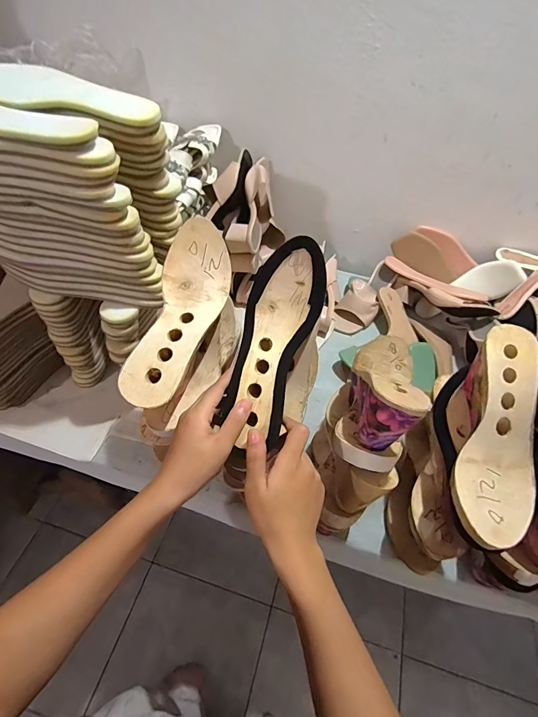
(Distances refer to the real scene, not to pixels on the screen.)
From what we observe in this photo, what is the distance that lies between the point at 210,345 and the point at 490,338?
33.6cm

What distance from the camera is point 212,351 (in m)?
0.475

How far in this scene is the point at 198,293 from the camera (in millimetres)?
446

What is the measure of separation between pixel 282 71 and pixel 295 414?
2.323 feet

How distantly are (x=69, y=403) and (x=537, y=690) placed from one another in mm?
1410

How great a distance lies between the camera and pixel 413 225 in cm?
84.7

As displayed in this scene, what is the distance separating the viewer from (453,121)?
0.699m

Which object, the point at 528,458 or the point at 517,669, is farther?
the point at 517,669

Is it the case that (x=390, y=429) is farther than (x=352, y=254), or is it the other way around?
(x=352, y=254)

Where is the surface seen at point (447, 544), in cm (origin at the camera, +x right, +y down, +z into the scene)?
(22.1, 23.1, 45.7)

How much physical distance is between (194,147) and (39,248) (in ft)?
1.342

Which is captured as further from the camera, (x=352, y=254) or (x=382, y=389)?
(x=352, y=254)

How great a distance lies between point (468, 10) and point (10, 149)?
2.330ft

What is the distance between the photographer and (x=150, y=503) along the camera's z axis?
0.325 metres

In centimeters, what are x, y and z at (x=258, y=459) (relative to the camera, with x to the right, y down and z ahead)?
(-1.0, 9.4, 34.2)

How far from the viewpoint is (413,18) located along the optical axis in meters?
0.614

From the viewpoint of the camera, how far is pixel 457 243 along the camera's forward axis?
84.0cm

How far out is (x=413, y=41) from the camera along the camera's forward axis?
63.4 cm

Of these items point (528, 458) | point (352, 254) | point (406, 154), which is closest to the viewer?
point (528, 458)

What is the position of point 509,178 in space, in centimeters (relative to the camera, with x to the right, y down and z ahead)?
(48.8, -36.5, 74.6)

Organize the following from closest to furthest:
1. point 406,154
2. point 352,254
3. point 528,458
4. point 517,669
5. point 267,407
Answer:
1. point 267,407
2. point 528,458
3. point 406,154
4. point 352,254
5. point 517,669

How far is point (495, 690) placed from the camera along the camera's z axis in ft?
3.257

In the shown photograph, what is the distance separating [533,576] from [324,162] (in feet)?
2.683
